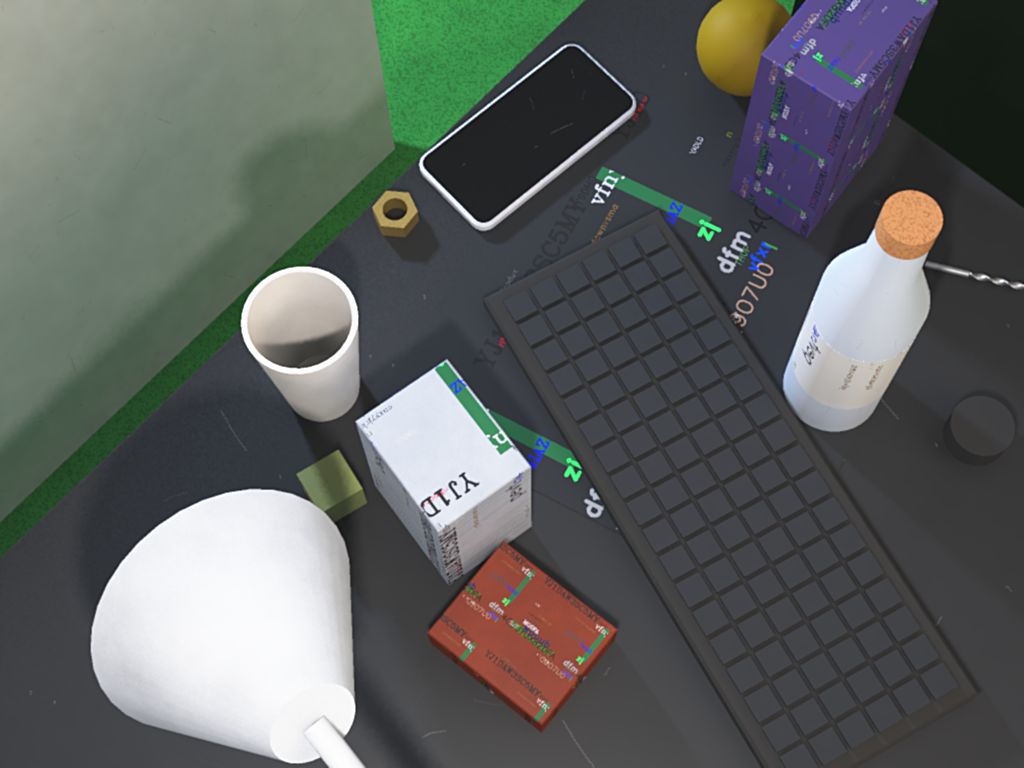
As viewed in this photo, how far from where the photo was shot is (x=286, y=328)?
97.0cm

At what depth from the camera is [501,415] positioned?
100.1 cm

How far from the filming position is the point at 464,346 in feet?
3.342

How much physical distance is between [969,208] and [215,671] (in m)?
0.610

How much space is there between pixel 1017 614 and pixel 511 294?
0.362m

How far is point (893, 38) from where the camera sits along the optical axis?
0.909 m

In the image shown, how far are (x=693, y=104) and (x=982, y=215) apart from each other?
0.667 feet

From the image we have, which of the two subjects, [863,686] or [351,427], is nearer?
[863,686]

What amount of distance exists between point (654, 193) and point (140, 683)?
19.89 inches

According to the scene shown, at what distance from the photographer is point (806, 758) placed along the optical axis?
2.974 feet

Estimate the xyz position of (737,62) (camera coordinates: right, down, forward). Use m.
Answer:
(0.145, -0.206, 1.031)

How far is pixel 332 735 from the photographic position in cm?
67.7

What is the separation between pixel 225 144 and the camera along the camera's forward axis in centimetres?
157.4

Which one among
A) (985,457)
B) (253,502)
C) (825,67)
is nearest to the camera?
(253,502)

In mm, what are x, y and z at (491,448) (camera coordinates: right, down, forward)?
(-11, 35, 869)

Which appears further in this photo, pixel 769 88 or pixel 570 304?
pixel 570 304

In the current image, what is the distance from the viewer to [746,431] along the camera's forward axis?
977 millimetres
